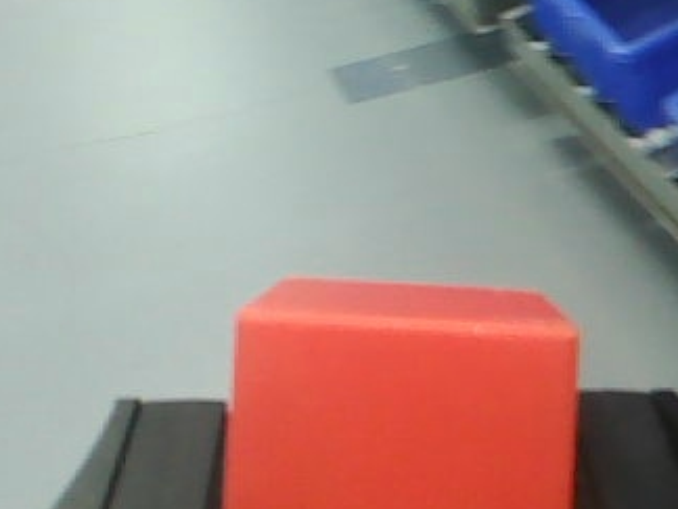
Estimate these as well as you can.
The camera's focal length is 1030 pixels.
the red block located at <400, 482> camera distance (m)	0.107
the spot at pixel <540, 399> depth (from camera) (m)	0.104
distance from camera to the spot at pixel <220, 487> (m)	0.108
nearer of the spot at pixel <670, 93> and the spot at pixel <365, 455>	spot at pixel <365, 455>
distance camera to the spot at pixel <576, 426> (m)	0.107
